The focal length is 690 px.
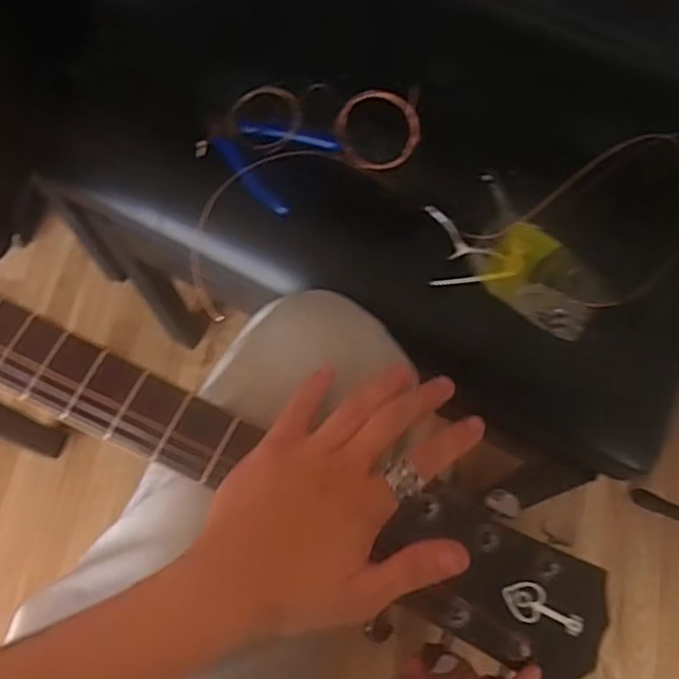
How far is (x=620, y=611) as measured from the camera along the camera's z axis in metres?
0.912

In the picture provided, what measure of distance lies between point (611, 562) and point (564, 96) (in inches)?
25.37

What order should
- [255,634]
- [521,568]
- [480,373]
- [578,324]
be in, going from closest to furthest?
[255,634]
[521,568]
[578,324]
[480,373]

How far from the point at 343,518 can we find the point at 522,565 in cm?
11.9

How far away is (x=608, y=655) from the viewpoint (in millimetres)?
893

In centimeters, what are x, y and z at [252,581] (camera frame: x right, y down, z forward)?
(-4.3, 12.1, 34.5)

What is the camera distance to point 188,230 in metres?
0.551

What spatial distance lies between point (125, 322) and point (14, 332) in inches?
24.52

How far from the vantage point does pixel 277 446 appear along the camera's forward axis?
0.375 metres

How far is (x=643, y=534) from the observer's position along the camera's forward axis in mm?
933

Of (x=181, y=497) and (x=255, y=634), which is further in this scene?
(x=181, y=497)

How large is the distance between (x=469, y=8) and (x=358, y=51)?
10.4cm

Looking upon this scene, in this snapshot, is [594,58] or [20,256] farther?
[20,256]

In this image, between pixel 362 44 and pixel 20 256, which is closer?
pixel 362 44

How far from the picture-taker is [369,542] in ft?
1.182

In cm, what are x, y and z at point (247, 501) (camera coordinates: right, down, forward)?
(-4.8, 8.4, 35.8)

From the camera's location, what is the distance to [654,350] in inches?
21.08

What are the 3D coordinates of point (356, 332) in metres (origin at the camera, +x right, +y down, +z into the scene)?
(0.011, -0.005, 0.460)

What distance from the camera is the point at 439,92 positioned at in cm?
60.5

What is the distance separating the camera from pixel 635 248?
0.479 meters

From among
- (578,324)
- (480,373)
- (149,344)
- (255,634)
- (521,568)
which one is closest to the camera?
(255,634)

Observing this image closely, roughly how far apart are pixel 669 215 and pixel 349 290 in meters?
0.246

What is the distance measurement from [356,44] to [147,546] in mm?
443
